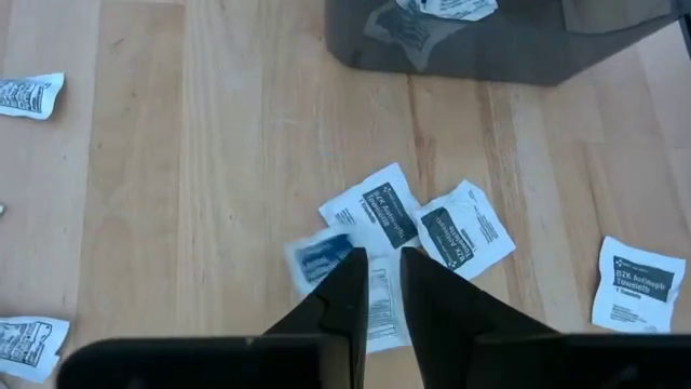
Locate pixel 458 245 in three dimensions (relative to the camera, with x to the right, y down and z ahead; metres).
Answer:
(0.064, 0.028, 0.204)

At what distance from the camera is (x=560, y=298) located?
0.210 metres

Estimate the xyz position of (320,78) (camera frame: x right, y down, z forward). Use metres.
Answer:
(-0.018, -0.075, 0.219)

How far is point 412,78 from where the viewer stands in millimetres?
230

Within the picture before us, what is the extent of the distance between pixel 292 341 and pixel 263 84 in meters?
0.201

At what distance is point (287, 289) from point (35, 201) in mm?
138

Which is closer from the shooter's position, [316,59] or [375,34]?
[375,34]

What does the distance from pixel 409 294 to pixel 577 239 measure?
18.1 cm

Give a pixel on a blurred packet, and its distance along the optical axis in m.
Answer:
(321,259), 0.193 m

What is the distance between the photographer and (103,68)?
200 mm

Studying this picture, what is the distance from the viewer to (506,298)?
205mm

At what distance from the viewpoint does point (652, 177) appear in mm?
240

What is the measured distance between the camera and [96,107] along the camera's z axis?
0.639 feet

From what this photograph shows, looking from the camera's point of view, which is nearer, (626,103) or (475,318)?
(475,318)

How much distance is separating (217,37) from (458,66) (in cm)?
15.1

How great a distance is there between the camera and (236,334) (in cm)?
18.0

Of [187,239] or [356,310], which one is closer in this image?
[356,310]

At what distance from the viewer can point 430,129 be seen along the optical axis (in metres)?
0.223
